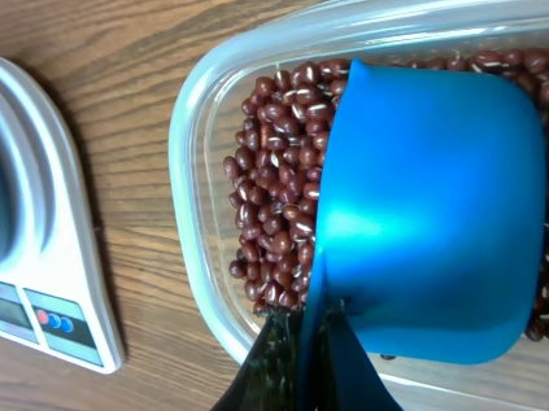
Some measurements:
### Tell me the width of the small blue scoop at (430, 217) in the real world. Answer in m. No need to be exact.
0.05

### Could you estimate how far the small blue scoop at (430, 217) is from the camera? Answer in m. No need to be exact.
0.09

